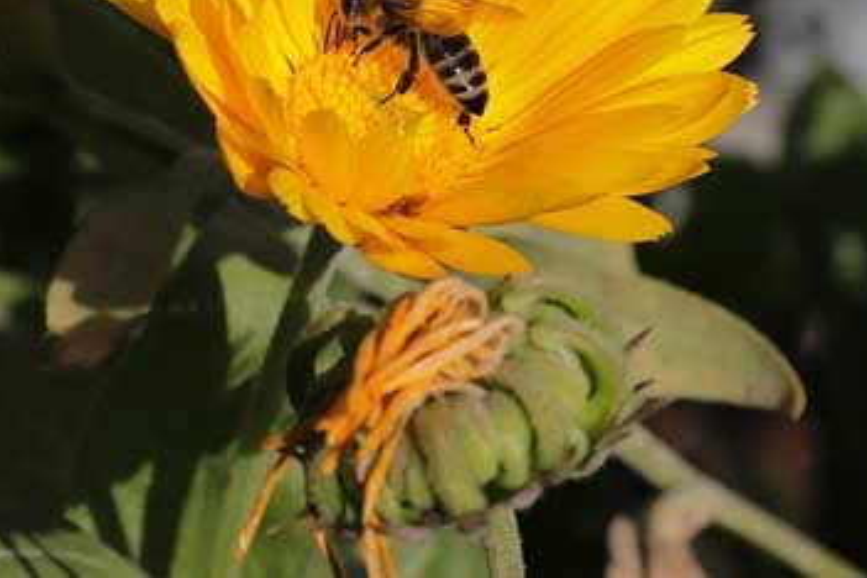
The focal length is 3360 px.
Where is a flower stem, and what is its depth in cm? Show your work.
Pixel: (272, 386)
Endpoints: (211, 571), (322, 228)
Span in the image = √((322 - 211)² + (571 - 228)²) = 361 px
Real span ≈ 2.7 cm
Depth = focal length × real span / span in the image = 3360 × 2.7 / 361 = 25.1 cm
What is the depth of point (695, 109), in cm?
23.3
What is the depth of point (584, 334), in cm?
23.2
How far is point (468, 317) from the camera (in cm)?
22.9
